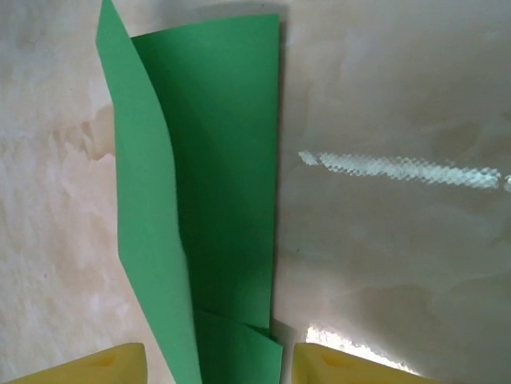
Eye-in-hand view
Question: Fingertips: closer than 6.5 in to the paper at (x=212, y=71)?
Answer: yep

